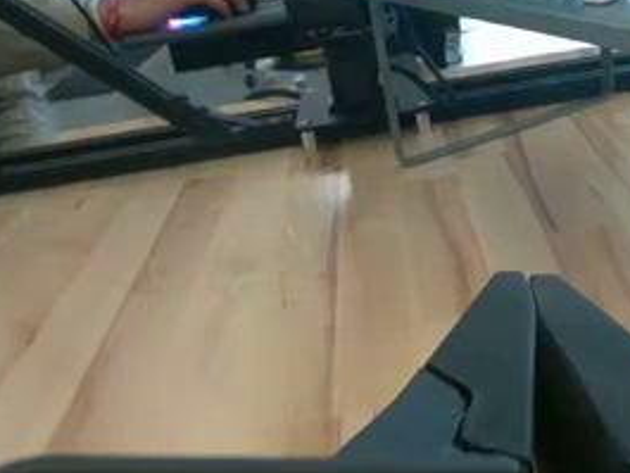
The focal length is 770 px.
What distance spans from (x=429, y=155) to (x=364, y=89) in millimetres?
108

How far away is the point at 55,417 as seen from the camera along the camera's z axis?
43.2 cm

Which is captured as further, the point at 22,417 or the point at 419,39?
the point at 419,39

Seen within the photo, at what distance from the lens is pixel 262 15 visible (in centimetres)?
105.0

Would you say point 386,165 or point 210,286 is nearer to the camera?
point 210,286

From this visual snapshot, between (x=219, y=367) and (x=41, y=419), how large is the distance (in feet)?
0.295

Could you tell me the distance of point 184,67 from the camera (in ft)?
3.615

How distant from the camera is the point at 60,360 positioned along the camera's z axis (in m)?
0.482

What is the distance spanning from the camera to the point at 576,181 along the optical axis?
54.1 cm

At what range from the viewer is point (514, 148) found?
2.032 feet

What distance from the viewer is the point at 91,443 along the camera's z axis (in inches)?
15.89

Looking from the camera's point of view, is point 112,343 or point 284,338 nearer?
point 284,338

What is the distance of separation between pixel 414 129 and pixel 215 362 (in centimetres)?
34.8

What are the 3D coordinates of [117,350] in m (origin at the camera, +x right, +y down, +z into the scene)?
(-0.108, 0.064, 0.475)

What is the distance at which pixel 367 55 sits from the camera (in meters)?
0.697

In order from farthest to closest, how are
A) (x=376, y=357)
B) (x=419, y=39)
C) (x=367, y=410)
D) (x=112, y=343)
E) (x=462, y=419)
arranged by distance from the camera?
1. (x=419, y=39)
2. (x=112, y=343)
3. (x=376, y=357)
4. (x=367, y=410)
5. (x=462, y=419)

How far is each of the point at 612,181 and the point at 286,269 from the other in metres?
0.238

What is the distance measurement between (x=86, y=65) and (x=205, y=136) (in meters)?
0.117

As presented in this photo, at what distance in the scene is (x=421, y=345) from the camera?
0.410 metres

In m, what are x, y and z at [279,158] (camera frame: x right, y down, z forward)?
(-0.029, -0.072, 0.714)

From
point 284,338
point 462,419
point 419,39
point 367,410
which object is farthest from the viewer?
point 419,39

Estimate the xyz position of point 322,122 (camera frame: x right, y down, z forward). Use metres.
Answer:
(0.009, -0.105, 0.712)

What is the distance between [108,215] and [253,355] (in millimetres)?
280
